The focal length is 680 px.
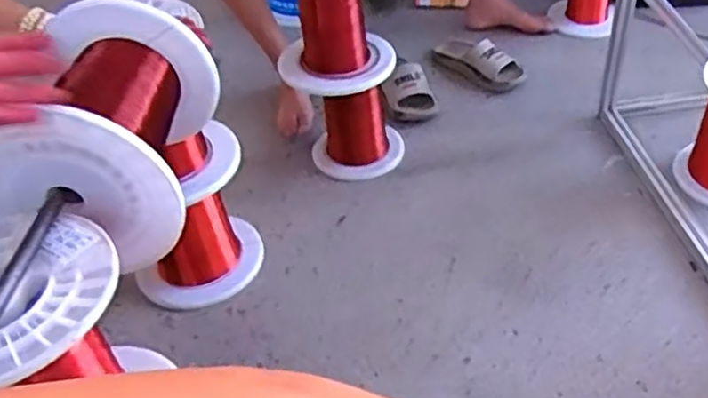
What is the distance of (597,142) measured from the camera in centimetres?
135.0

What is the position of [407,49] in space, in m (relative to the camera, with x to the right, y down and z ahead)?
(0.141, -0.382, 1.725)

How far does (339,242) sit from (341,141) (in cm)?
20.7

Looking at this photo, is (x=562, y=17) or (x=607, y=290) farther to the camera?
(x=562, y=17)

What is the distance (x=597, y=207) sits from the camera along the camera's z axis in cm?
123.1

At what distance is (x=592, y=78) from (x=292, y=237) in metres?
0.764

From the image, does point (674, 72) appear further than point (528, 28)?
No

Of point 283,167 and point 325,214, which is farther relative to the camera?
point 283,167

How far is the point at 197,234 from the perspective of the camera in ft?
3.604

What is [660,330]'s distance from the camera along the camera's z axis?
1.021m

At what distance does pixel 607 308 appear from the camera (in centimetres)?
106.8

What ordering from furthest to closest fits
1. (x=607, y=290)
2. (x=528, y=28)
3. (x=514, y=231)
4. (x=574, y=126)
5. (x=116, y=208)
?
(x=528, y=28) → (x=574, y=126) → (x=514, y=231) → (x=607, y=290) → (x=116, y=208)

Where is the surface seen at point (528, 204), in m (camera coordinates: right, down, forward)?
(0.333, 0.011, 1.256)

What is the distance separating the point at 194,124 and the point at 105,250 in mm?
284

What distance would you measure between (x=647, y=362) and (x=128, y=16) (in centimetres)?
84.9

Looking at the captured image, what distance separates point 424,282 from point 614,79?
0.689 meters

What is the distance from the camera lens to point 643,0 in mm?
1599

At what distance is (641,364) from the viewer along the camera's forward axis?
982 mm

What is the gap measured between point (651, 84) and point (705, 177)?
320 millimetres

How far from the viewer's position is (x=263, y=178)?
4.664 feet

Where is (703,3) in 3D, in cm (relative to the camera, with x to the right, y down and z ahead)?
(95.0, -53.5, 172.4)

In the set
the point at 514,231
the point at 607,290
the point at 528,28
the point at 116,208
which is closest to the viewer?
the point at 116,208

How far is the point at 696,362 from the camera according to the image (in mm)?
972
